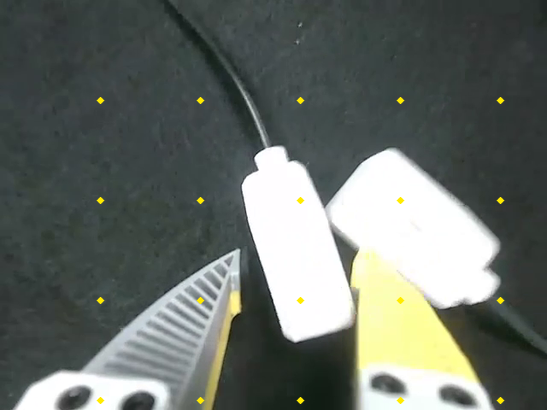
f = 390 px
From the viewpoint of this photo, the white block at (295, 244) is 4.1 inches away.
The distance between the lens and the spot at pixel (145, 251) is 4.8 inches.
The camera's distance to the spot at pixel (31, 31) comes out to 4.7 inches.
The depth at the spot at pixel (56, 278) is 4.7 inches.
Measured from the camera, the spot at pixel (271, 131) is 4.9 inches away.
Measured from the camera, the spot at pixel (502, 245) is 5.1 inches away.
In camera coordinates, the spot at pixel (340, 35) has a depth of 5.0 inches.
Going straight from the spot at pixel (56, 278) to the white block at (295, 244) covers 2.9 inches.
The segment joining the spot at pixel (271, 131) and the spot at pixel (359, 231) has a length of 1.7 inches.
